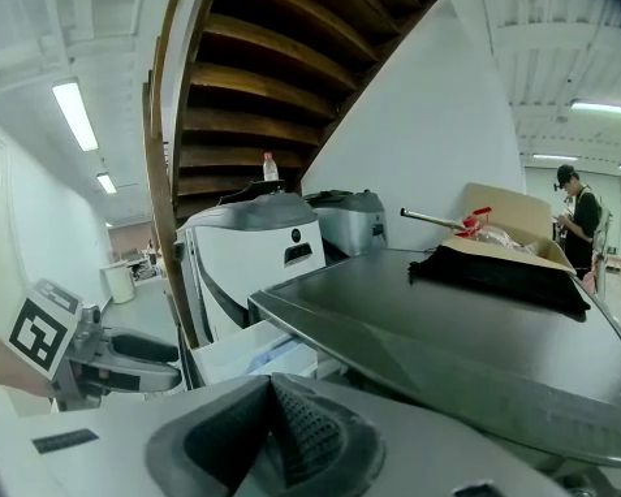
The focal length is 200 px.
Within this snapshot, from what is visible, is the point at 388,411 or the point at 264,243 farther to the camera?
the point at 264,243

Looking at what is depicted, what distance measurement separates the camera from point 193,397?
0.059 meters

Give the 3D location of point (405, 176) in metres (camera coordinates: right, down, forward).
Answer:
(0.681, -0.520, 1.365)

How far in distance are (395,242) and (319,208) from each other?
694mm

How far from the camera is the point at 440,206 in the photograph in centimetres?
126.2

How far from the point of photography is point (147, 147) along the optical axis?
3.606ft

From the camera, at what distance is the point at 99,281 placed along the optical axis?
240.6 cm

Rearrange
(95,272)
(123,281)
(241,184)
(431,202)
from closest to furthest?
(431,202) < (241,184) < (95,272) < (123,281)

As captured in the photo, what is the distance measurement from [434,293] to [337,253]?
91.7 cm

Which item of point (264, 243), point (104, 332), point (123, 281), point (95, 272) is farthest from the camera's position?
point (123, 281)

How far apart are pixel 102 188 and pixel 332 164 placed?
13.985 feet

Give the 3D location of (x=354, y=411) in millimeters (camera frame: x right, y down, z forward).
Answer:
(20, 63, 62)

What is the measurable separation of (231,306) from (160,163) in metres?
1.294

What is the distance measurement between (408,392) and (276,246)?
0.584m

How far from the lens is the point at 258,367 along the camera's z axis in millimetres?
241

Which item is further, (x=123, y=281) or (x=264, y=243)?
(x=123, y=281)

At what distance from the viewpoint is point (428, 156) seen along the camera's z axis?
123.2 cm

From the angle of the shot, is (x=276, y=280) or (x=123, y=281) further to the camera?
(x=123, y=281)

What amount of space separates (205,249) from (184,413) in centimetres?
70.0

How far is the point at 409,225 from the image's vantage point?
142.7 centimetres

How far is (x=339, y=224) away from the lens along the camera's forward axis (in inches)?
46.74

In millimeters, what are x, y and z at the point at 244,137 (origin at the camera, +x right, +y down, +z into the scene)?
(-437, -796, 1267)

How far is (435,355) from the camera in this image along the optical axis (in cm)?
16.1
